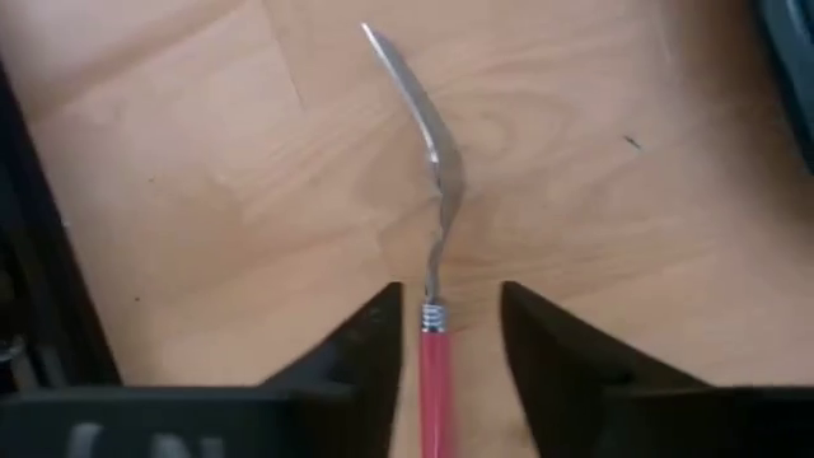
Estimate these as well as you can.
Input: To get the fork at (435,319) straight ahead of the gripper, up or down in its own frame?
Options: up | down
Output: down
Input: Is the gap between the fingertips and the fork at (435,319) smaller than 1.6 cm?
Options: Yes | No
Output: No
